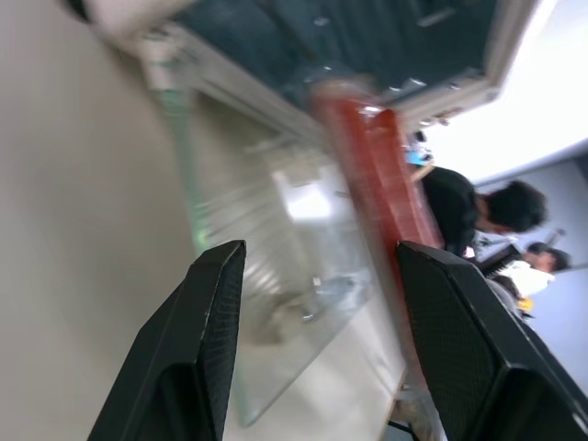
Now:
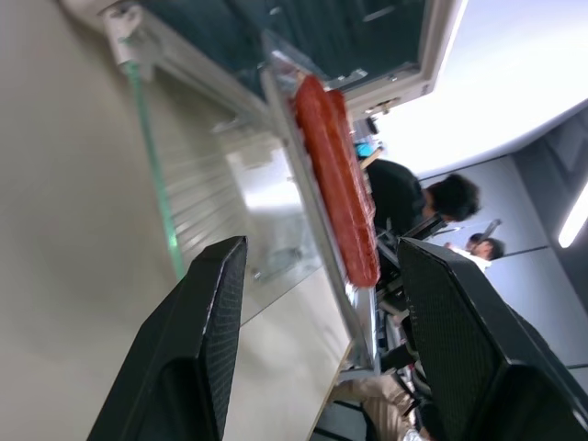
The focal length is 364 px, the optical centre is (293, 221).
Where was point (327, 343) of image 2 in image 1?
[380, 377]
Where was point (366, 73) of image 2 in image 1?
[423, 84]
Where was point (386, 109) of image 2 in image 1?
[445, 121]
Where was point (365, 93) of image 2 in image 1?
[421, 104]
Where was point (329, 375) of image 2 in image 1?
[383, 412]
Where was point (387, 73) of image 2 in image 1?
[446, 82]
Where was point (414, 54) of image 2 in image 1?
[478, 59]
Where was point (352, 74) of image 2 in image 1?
[407, 85]
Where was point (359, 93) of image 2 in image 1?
[415, 105]
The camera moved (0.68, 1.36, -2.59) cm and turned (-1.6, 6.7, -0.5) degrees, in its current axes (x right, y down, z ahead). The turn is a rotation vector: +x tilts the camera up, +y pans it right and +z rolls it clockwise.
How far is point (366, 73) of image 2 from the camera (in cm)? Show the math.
Match in image 1: (423, 84)
Lens distortion: small
Corrected for the turn = (423, 84) rotated by (1.6, -6.7, 0.5) degrees = (379, 78)
Disparity in x = 379 - 366 = 13 px
Pixels from centre = 379 - 293 = 86 px
Depth = (focal length * move right - pixels from centre * move ahead) / disparity = (364 * 0.68 - 86 * (-2.59)) / 13 = (247.52 - (-222.74)) / 13 = 470.26 / 13 = 36.2 cm
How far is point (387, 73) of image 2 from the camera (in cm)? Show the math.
Match in image 1: (446, 82)
Lens distortion: small
Corrected for the turn = (446, 82) rotated by (1.6, -6.7, 0.5) degrees = (401, 77)
Disparity in x = 401 - 387 = 14 px
Pixels from centre = 401 - 293 = 108 px
Depth = (focal length * move right - pixels from centre * move ahead) / disparity = (364 * 0.68 - 108 * (-2.59)) / 14 = (247.52 - (-279.72)) / 14 = 527.24 / 14 = 37.7 cm
